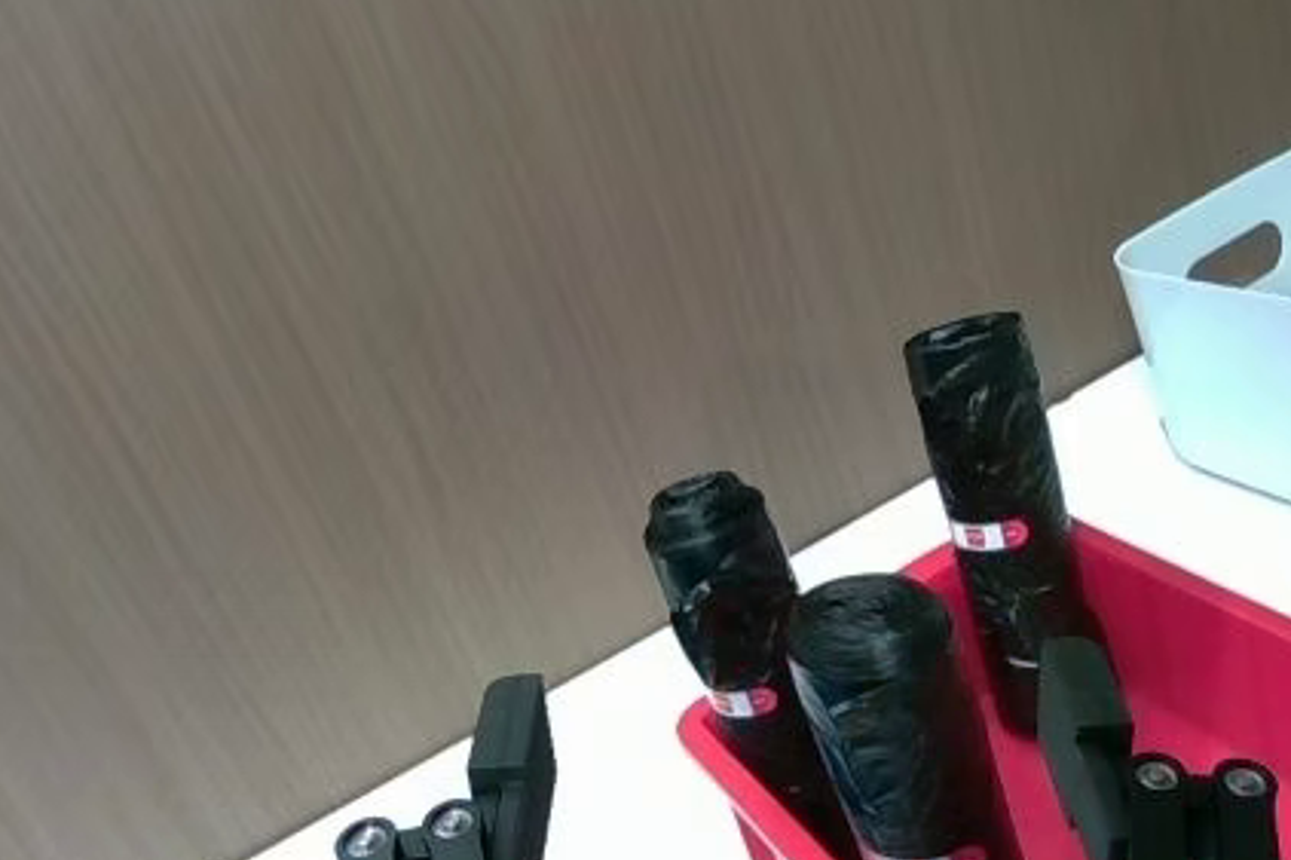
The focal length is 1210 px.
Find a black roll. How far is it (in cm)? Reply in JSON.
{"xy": [873, 647], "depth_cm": 29.0}
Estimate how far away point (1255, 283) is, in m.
0.723
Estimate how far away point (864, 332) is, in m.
0.641
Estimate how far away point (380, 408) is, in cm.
53.2
